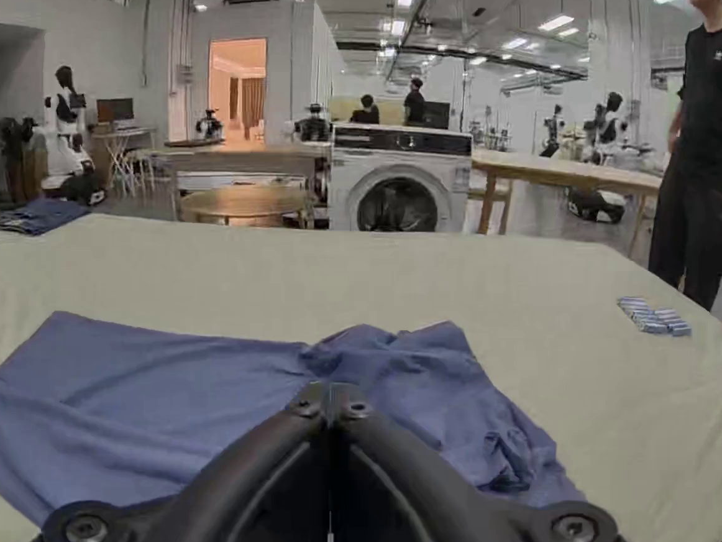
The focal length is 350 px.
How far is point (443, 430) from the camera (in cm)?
28.8
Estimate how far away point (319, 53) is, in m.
6.307
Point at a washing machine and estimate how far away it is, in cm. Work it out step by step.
Position in the image: (393, 176)
Edges: (330, 175), (469, 182)
Size in the image = sqrt((469 - 330)^2 + (182 - 175)^2) = 139 px
True size ≈ 58.3 cm
Distance from the camera = focal length * true size / size in the image = 350 * 58.3 / 139 = 146.8 cm
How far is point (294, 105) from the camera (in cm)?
607.3
